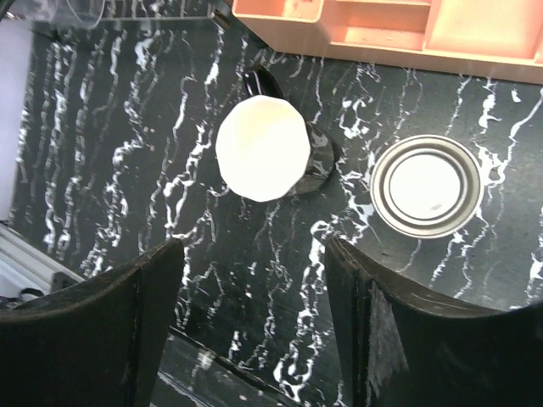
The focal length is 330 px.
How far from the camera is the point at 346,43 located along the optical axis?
0.303 meters

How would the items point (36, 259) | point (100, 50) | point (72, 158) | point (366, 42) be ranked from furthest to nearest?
1. point (36, 259)
2. point (72, 158)
3. point (100, 50)
4. point (366, 42)

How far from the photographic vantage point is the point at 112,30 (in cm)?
47.9

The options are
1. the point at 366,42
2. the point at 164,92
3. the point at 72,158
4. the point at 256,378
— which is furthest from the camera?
the point at 72,158

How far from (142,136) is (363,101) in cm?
30.4

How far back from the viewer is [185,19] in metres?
0.396

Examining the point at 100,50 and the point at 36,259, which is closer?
the point at 100,50

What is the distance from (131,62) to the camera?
46.7cm

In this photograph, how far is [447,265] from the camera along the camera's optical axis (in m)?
0.316

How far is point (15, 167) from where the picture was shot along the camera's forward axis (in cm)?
60.3

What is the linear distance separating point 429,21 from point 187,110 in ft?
0.949

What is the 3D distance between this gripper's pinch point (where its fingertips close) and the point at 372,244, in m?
0.225

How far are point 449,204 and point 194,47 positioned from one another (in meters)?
0.349

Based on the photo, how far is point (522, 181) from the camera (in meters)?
0.287

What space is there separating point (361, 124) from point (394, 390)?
0.988 feet

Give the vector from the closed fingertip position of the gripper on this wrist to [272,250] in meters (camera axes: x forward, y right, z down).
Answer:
(0.243, 0.009, 0.035)

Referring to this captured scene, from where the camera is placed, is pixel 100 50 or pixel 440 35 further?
pixel 100 50

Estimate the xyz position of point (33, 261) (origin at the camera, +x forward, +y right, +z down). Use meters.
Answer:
(0.596, -0.431, 0.099)

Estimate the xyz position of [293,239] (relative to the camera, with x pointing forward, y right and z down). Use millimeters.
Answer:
(380, 25, 37)

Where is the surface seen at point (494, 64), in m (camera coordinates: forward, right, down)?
(0.263, 0.177, -0.113)

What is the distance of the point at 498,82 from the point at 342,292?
283mm

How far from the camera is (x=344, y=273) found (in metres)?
0.111

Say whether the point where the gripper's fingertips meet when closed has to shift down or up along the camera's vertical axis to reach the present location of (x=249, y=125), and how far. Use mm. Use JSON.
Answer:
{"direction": "up", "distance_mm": 82}

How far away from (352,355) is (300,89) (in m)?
0.316

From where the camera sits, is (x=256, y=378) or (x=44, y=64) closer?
(x=256, y=378)

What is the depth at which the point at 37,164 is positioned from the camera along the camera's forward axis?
0.574 meters

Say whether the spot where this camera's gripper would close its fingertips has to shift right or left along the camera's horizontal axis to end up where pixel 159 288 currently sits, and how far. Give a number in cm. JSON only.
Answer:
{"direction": "left", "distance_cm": 3.0}
